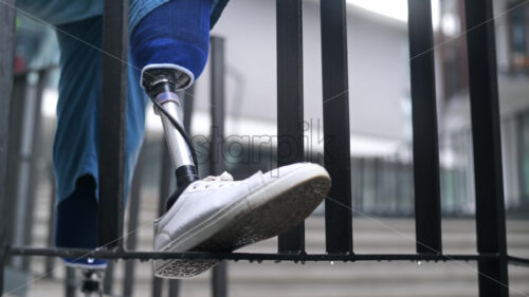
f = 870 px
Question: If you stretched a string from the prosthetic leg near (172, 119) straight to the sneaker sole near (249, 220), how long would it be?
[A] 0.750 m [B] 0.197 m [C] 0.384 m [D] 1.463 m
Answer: B

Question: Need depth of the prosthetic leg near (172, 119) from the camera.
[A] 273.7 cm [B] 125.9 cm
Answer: B

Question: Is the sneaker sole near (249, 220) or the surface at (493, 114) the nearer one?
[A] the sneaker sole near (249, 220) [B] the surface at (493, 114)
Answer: A

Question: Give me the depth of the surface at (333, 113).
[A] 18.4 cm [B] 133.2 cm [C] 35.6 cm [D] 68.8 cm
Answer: B

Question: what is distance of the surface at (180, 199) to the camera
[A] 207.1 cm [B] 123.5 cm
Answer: B

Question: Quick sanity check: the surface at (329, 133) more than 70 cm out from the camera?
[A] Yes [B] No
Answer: A

